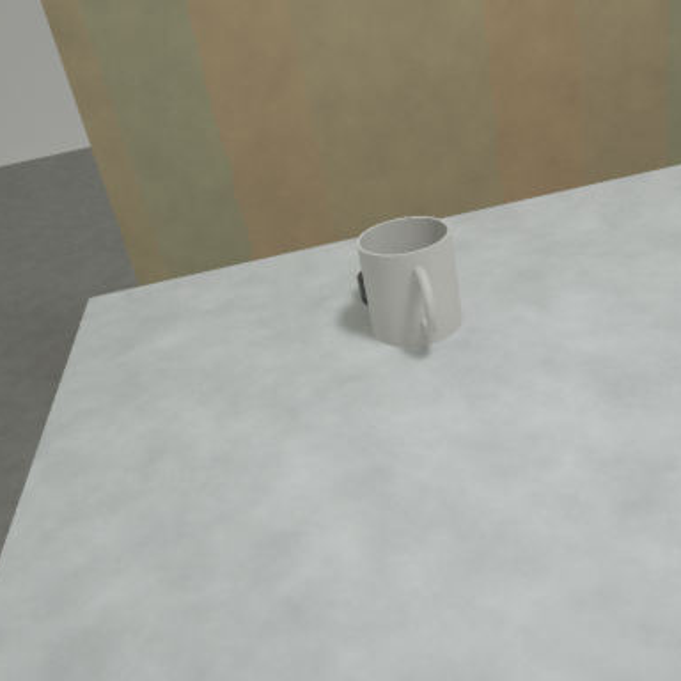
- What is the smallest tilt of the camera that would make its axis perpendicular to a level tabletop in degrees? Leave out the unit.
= 61
